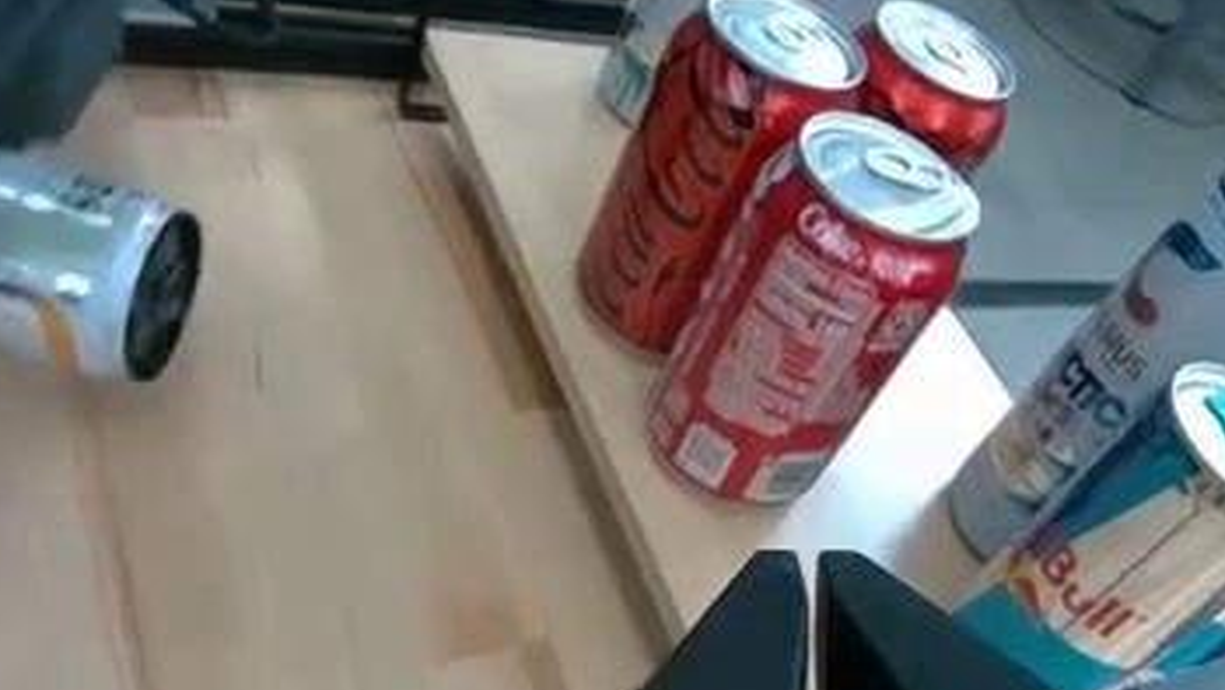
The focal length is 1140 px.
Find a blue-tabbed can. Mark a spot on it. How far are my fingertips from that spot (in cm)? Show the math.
Where the fingertips would meet: at (830, 608), depth ~ 10.9 cm
Blue-tabbed can: at (1212, 492), depth ~ 27.3 cm
Ahead = object depth - fingertip depth = 27.3 - 10.9 = 16.4 cm
Right of the fingertips ~ 10.8 cm
Down from the fingertips ~ 0.0 cm
Straight-line distance = sqrt(ahead**2 + right**2 + down**2) = sqrt(16.4**2 + 10.8**2 + 0.0**2) = 19.6 cm
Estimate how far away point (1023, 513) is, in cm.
39.5
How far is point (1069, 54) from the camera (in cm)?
313.7
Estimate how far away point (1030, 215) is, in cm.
245.7
